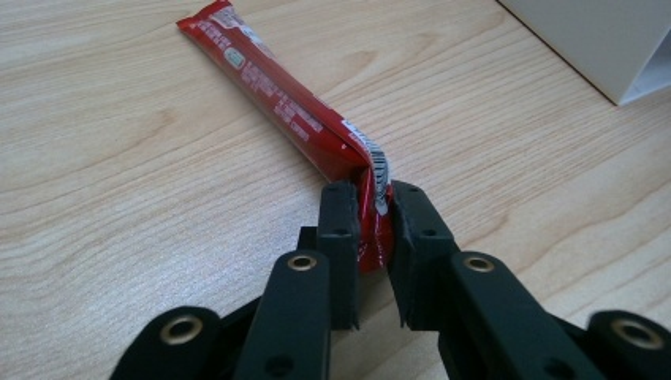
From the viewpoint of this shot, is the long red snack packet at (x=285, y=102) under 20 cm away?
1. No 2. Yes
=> 2.
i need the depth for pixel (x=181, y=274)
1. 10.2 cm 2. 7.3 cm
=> 1.
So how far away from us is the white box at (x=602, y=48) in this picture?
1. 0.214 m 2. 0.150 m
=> 2.
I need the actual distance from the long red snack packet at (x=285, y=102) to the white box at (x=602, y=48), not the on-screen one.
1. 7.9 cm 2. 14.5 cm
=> 2.
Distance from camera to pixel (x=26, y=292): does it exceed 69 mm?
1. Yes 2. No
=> 1.
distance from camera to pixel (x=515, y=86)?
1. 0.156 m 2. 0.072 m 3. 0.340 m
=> 1.
